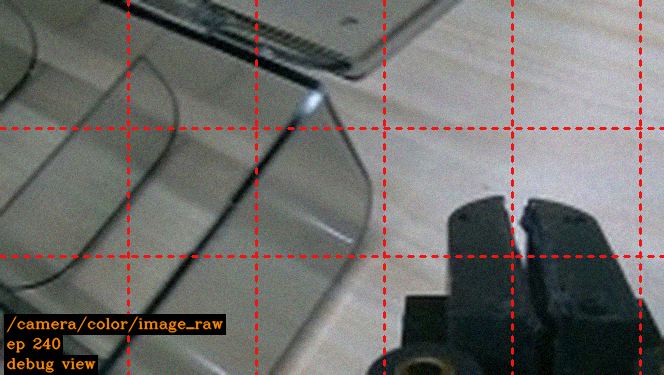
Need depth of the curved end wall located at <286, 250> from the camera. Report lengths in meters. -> around 0.135 meters
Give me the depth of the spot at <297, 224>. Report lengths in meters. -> around 0.134 meters
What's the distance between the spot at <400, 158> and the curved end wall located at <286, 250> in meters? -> around 0.045 meters
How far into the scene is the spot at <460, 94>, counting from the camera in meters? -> around 0.171 meters
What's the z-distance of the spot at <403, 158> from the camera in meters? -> around 0.168 meters
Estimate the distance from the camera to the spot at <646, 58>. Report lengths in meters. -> around 0.159 meters
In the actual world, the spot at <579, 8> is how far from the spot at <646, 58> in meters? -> around 0.023 meters
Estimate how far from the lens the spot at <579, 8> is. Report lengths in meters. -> around 0.172 meters
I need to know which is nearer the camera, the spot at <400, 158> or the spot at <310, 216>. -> the spot at <310, 216>
